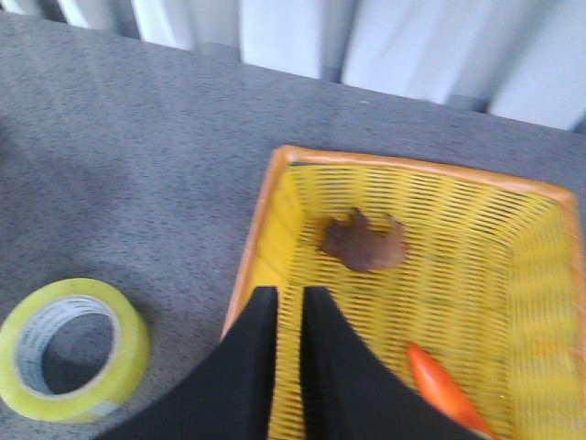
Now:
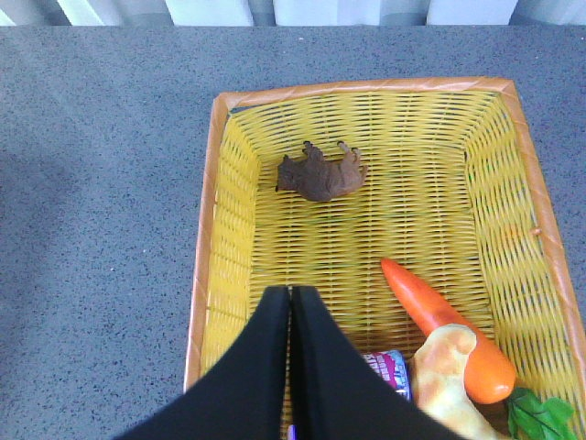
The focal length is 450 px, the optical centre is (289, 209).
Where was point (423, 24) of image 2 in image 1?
[485, 112]
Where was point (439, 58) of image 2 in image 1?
[496, 149]
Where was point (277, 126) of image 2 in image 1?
[330, 187]
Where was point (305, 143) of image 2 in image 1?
[353, 209]
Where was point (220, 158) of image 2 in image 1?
[270, 208]
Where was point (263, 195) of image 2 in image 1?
[300, 252]
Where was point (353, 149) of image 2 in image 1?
[399, 224]
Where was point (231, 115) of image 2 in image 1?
[288, 167]
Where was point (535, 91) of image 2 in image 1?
[585, 202]
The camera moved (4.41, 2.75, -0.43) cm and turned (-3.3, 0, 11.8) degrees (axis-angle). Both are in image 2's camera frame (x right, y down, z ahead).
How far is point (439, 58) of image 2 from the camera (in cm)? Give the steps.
In image 1: (496, 149)
Lens distortion: small
Corrected for the turn = (496, 149) rotated by (3.3, 0, -11.8) degrees = (479, 81)
Disparity in x = 479 − 439 = 40 px
Pixels from centre = 479 − 289 = 190 px
Depth = (focal length × move right − pixels from centre × move ahead) / disparity = (450 × 4.41 − 190 × (-0.43)) / 40 = (1984.5 − (-81.7)) / 40 = 2066.2 / 40 = 51.7 cm
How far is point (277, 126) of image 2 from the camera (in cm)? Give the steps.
In image 1: (330, 187)
Lens distortion: small
Corrected for the turn = (330, 187) rotated by (3.3, 0, -11.8) degrees = (322, 153)
Disparity in x = 322 − 277 = 45 px
Pixels from centre = 322 − 289 = 33 px
Depth = (focal length × move right − pixels from centre × move ahead) / disparity = (450 × 4.41 − 33 × (-0.43)) / 45 = (1984.5 − (-14.19)) / 45 = 1998.69 / 45 = 44.4 cm
